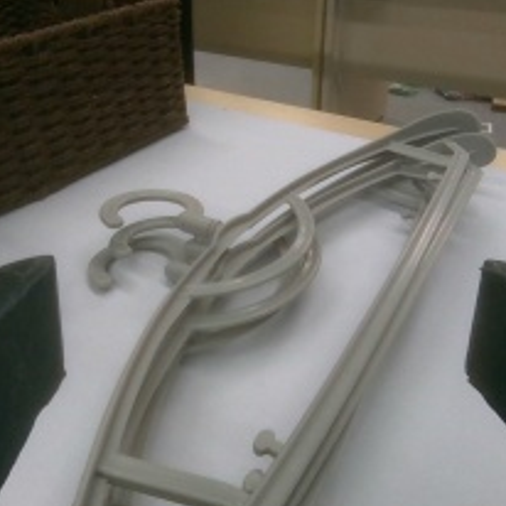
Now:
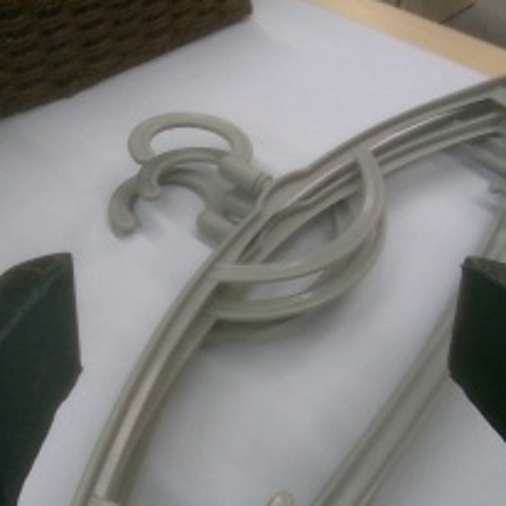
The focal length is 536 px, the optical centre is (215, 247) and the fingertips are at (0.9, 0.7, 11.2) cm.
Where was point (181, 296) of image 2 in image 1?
[159, 314]
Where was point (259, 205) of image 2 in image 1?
[214, 241]
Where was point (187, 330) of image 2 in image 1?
[168, 336]
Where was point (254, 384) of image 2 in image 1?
[231, 383]
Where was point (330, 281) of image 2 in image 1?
[284, 289]
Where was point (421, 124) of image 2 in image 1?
[338, 175]
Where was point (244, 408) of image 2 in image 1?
[225, 403]
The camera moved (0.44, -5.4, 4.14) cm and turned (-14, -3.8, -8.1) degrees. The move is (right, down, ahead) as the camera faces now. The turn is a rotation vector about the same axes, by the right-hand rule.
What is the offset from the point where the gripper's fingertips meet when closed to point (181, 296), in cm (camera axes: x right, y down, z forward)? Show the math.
Match in image 1: (159, 314)
Lens distortion: small
Corrected for the turn = (159, 314) rotated by (14, 3.8, 8.1) degrees = (195, 177)
Parallax in y = 177 - 296 = -119 px
Pixels from centre = 177 - 247 = -70 px
Depth = (focal length · move down - pixels from centre · move ahead) / parallax = (536 · (-5.4) - (-70) · 4.14) / (-119) = (-2894.4 - (-289.8)) / (-119) = -2604.6 / (-119) = 21.9 cm
Right of the camera = (x - centre x) · depth / focal length = (181 - 215) · 21.9 / 536 = -1.4 cm
Down from the camera = (y - centre y) · depth / focal length = (296 - 247) · 21.9 / 536 = 2.0 cm
From the fingertips = (right, down, depth) - fingertips = (-1.4, 2.0, 21.9) - (0.9, 0.7, 11.2) = (-2.3, 1.3, 10.7) cm
Between the fingers? no
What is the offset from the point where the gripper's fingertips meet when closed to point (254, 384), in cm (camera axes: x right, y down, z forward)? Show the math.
Match in image 1: (231, 383)
Lens distortion: small
Corrected for the turn = (231, 383) rotated by (14, 3.8, 8.1) degrees = (256, 253)
Parallax in y = 253 - 384 = -131 px
Pixels from centre = 253 - 247 = 6 px
Depth = (focal length · move down - pixels from centre · move ahead) / parallax = (536 · (-5.4) - 6 · 4.14) / (-131) = (-2894.4 - 24.84) / (-131) = -2919.24 / (-131) = 22.3 cm
Right of the camera = (x - centre x) · depth / focal length = (254 - 215) · 22.3 / 536 = 1.6 cm
Down from the camera = (y - centre y) · depth / focal length = (384 - 247) · 22.3 / 536 = 5.7 cm
From the fingertips = (right, down, depth) - fingertips = (1.6, 5.7, 22.3) - (0.9, 0.7, 11.2) = (0.7, 5.0, 11.1) cm
Between the fingers? no
